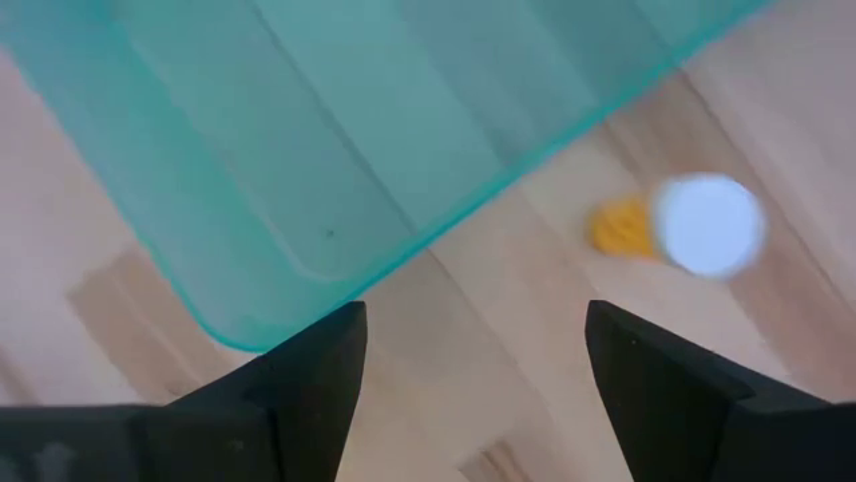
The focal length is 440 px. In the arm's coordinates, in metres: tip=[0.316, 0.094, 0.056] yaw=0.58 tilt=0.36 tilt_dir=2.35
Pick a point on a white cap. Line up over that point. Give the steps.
White cap: at (720, 252)
Where the gripper would land: (467, 287)
Offset right in the picture ≈ 0.061 m
Offset up in the picture ≈ 0.016 m
Picture right, in the arm's axes = (cos(yaw), sin(yaw)) = (cos(0.58), sin(0.58)) = (0.836, 0.548)
Picture up, in the arm's axes = (-sin(yaw), cos(yaw)) = (-0.548, 0.836)
Move = offset right × picture right + offset up × picture up = 0.061 × (0.836, 0.548) + 0.016 × (-0.548, 0.836) = (0.042, 0.047) m
New position = tip + move = (0.316, 0.094) + (0.042, 0.047) = (0.358, 0.141) m
Length of the move = √(0.042² + 0.047²) = 0.063 m
Already lined up (within 0.02 m)? 0.063 ≥ 0.02, so no
